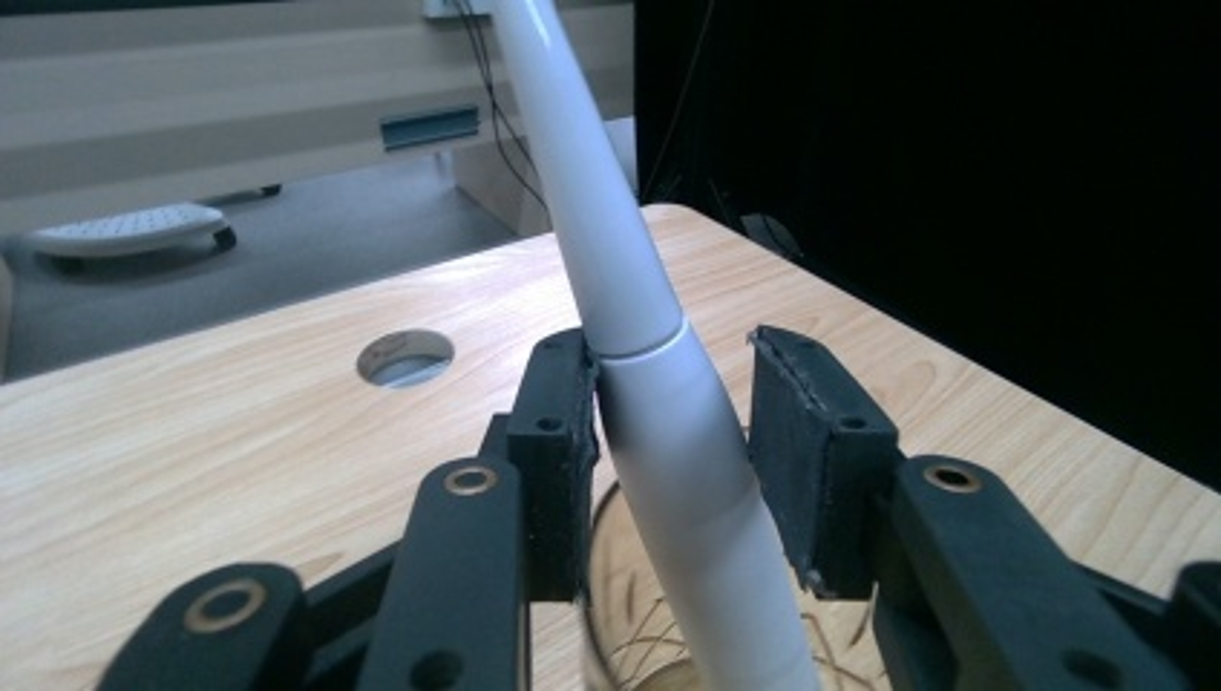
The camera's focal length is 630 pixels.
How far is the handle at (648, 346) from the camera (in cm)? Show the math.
Physical size ≈ 1.6 cm
Endpoints: (596, 365), (694, 331)
Apparent size = √((694 - 596)² + (365 - 331)²) = 104 px
Distance = focal length · physical size / apparent size = 630 · 1.6 / 104 = 9.7 cm
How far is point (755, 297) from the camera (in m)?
0.378
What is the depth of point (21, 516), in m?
0.241
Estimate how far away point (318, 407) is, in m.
0.294
